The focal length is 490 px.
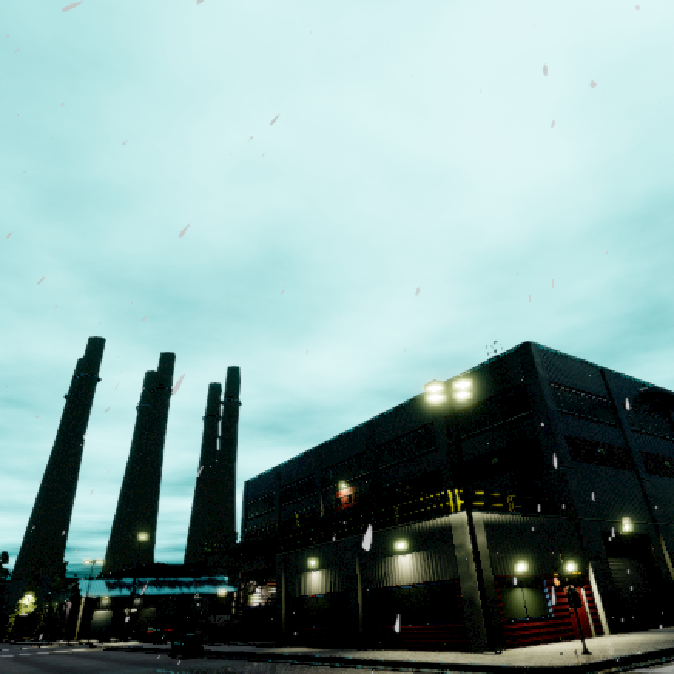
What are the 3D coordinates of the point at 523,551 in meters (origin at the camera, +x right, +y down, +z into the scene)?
(8.33, 9.58, 22.39)

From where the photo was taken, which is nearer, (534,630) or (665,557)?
(534,630)

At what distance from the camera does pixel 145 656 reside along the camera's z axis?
35466 mm

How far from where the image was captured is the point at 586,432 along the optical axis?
29569mm

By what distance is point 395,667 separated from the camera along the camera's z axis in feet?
60.1

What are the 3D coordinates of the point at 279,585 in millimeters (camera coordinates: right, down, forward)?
(-3485, 15628, 32269)

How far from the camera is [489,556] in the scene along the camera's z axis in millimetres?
21171

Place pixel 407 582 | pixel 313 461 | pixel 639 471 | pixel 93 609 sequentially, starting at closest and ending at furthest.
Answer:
pixel 407 582, pixel 639 471, pixel 313 461, pixel 93 609

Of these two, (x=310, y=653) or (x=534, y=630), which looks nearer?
(x=534, y=630)

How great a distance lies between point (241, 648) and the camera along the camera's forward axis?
31.7 metres

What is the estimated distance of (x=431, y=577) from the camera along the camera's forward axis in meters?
22.3

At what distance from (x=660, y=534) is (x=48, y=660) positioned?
4186cm

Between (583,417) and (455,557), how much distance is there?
14038 mm

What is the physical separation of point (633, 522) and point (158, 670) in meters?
25.6

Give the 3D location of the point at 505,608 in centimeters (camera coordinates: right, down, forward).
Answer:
(686, 1105, 2063)

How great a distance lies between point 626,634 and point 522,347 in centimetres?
1474

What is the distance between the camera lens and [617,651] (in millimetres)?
16488

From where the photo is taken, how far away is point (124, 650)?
44419mm

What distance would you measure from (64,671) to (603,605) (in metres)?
27.2

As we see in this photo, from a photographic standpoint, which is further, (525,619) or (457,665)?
(525,619)

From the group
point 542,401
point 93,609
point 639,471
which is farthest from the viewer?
point 93,609

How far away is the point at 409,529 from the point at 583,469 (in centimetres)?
1111

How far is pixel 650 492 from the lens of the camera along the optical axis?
30.3 metres
